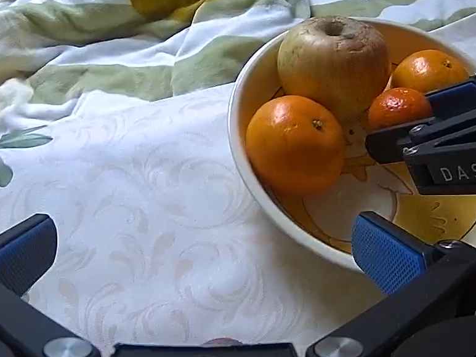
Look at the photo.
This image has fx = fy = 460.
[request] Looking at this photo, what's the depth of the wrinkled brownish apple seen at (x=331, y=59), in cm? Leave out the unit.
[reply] 25.4
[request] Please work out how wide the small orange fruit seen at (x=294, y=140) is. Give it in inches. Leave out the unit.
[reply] 2.1
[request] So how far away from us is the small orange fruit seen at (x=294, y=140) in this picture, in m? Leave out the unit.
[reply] 0.233
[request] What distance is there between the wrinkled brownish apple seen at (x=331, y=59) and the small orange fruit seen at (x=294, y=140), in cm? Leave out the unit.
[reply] 5.6
